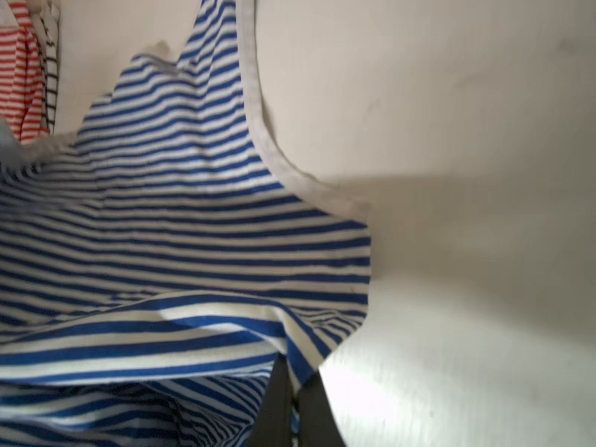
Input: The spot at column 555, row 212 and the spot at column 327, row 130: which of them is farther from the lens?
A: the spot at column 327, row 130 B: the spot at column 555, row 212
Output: A
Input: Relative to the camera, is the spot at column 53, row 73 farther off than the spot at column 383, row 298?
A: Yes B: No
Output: A
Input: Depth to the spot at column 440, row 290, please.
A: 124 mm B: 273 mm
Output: A
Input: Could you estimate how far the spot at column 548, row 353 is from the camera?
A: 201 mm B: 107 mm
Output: B
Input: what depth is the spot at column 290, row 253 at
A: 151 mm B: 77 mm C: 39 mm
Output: A
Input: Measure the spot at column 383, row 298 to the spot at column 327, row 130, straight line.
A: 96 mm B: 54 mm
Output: A
